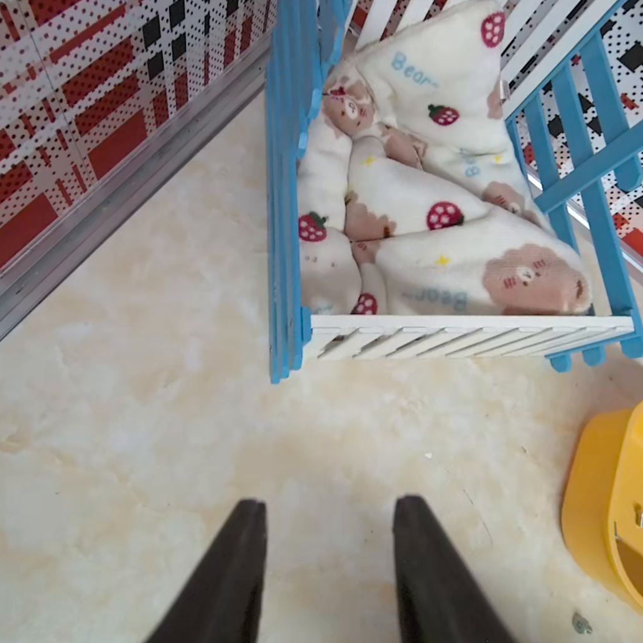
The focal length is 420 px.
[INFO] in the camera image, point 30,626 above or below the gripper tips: Below.
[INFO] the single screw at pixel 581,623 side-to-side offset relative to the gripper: Right: 21.8 cm.
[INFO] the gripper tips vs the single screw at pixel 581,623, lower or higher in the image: Higher.
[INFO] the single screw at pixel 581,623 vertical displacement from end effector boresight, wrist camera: Down: 31.4 cm.
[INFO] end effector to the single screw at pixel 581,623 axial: 13.4 cm.
